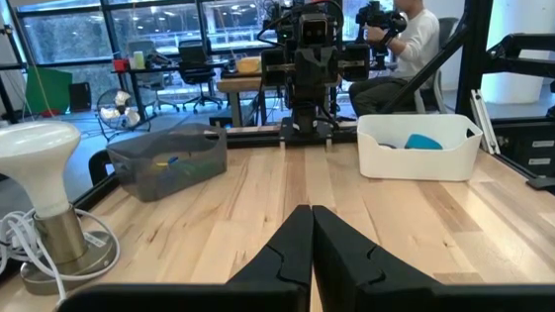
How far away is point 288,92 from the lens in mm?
704

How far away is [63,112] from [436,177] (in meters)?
5.637

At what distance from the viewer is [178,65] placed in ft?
13.653

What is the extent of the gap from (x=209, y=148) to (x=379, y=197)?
1.247 feet

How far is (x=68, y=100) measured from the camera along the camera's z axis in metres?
4.934

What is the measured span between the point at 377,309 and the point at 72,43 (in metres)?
5.976

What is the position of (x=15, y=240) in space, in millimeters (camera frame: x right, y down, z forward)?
(-298, 96, 364)

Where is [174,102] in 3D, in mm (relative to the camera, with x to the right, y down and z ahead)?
(-1522, -790, 4786)

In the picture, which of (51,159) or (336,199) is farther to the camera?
(336,199)

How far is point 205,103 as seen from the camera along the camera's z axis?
191.18 inches

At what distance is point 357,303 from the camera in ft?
0.197

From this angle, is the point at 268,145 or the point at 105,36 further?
the point at 105,36

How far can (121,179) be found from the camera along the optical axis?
0.585m

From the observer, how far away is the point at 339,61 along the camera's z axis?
571mm

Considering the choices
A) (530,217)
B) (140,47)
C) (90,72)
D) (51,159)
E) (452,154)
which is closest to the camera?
(51,159)

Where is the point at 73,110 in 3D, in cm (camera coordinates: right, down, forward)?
(-313.5, -69.9, 496.3)

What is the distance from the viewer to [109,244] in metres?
0.404

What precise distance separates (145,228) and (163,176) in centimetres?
10.9

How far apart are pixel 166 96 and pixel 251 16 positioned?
5.571 ft

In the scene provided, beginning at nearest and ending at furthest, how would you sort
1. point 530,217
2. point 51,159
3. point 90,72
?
point 51,159, point 530,217, point 90,72

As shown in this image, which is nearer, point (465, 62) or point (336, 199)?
point (336, 199)

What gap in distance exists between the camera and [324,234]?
82 mm

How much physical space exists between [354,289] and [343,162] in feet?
1.919
